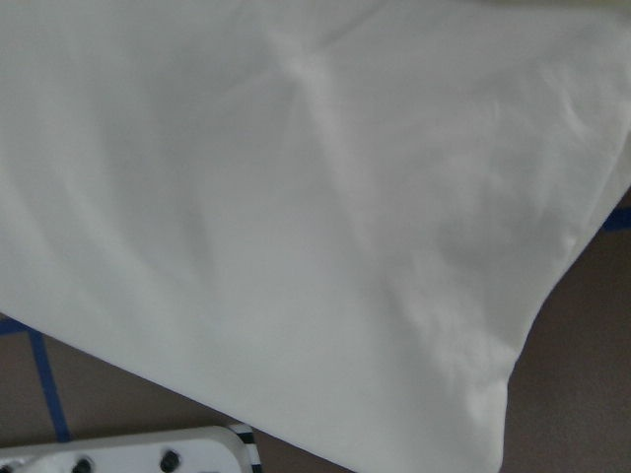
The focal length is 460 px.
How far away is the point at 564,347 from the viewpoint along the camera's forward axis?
23.2 centimetres

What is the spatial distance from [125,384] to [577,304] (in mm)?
262

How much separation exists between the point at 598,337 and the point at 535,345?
0.030 m

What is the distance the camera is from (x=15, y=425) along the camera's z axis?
1.007 feet

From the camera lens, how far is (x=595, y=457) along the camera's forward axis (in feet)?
0.768

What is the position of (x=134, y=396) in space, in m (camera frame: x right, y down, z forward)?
(-0.113, 0.101, 0.283)

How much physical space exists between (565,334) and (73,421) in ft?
0.988

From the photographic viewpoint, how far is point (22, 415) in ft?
1.001

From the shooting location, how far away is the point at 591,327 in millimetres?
229

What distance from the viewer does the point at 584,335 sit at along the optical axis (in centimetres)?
23.0

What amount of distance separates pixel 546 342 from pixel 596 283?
3.8 centimetres

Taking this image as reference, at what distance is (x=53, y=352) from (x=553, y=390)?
0.298 meters

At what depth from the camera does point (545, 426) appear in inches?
9.36

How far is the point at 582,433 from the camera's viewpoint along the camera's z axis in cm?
23.4

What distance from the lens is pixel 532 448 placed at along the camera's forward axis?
0.786 ft

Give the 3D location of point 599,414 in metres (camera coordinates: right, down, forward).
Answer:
(0.145, 0.092, 0.232)

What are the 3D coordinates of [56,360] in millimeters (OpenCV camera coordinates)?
(-168, 81, 294)
